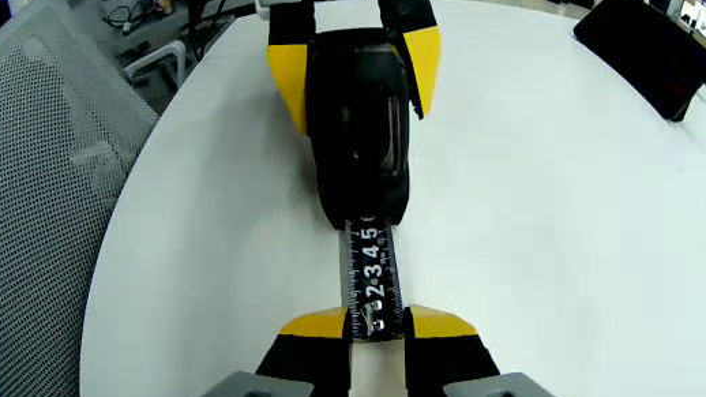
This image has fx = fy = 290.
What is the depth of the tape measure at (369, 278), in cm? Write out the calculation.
True size ≈ 2.3 cm
Edge pixels: (348, 281), (397, 276)
Apparent size = √((397 − 348)² + (281 − 276)²) = 49 px
Distance from the camera = focal length × true size ÷ apparent size = 290 × 2.3 ÷ 49 = 13.6 cm
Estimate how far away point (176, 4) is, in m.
0.820
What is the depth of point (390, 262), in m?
0.130
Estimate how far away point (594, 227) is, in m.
0.142
